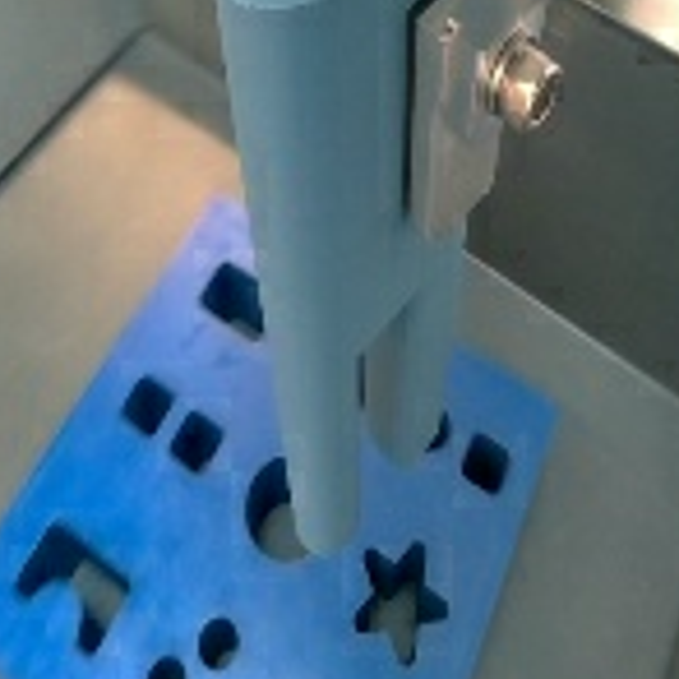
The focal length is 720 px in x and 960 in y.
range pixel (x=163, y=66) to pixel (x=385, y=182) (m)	0.475
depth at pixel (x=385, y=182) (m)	0.133
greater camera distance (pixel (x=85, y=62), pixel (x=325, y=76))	pixel (x=85, y=62)
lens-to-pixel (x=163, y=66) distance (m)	0.563
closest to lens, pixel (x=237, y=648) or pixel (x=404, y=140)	pixel (x=404, y=140)
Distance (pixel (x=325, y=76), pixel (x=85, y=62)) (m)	0.502
